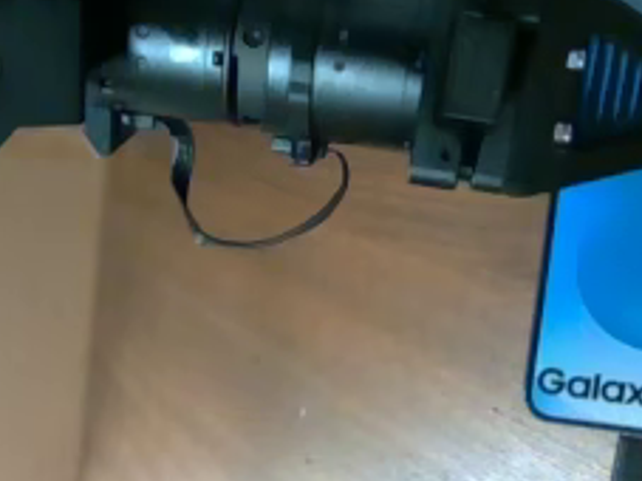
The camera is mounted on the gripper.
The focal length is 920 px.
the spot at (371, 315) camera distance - 51.1 cm
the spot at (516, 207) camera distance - 40.9 cm
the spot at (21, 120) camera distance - 24.1 cm
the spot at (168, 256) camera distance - 78.9 cm
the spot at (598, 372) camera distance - 28.8 cm
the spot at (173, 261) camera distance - 78.2 cm
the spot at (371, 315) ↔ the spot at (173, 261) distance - 31.2 cm
